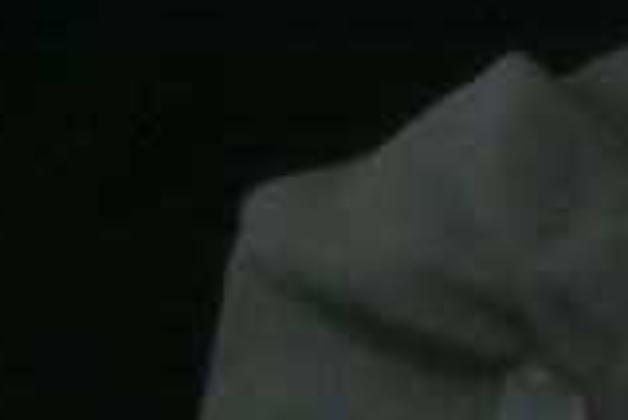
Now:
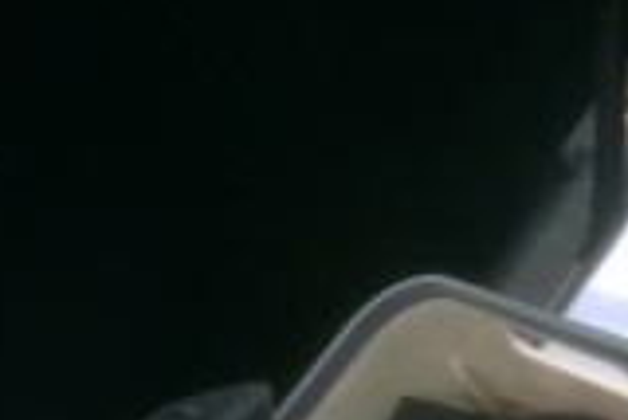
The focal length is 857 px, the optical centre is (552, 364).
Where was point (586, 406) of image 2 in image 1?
out of view
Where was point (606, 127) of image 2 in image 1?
out of view
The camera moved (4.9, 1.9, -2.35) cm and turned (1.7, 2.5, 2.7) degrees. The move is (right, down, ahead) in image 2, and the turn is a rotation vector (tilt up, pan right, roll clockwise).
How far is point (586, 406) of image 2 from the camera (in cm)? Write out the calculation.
In image 1: out of view, so can't triangulate
Depth ≈ 35.0 cm
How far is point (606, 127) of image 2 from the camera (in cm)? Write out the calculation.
In image 1: out of view, so can't triangulate
Depth ≈ 141.2 cm
